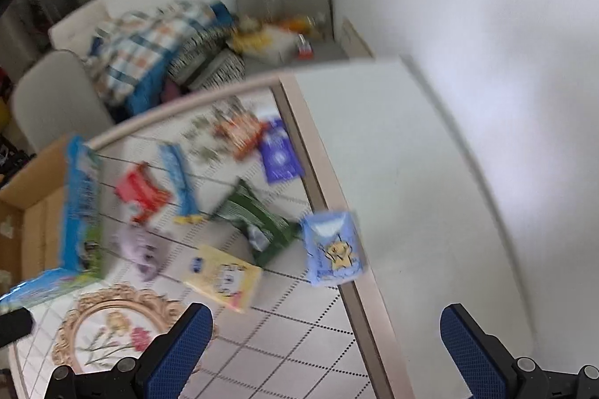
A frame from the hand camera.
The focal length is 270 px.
Which side of the red pack near (142, 192), right or left in the camera view, faces away from the purple pouch? left
If a spotlight sweeping sideways lit the light blue tissue pack near (334, 248) first and then the red pack near (142, 192), which way was it moving, right or left? left
